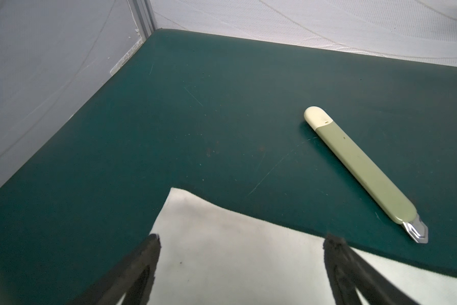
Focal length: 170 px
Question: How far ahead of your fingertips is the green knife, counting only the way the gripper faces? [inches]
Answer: about 3.5 in

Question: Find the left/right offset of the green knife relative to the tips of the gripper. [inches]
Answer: 5.0 in to the right

